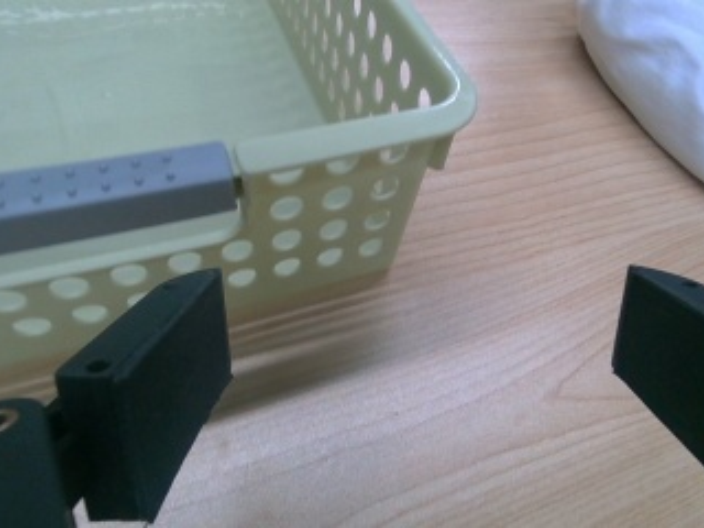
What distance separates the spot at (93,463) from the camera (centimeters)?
6.5 centimeters
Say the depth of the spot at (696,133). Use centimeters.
22.8 centimeters
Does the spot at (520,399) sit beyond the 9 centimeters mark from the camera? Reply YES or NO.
YES
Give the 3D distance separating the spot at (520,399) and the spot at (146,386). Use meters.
0.135 meters
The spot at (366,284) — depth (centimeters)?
18.7 centimeters
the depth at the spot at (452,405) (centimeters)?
16.2 centimeters
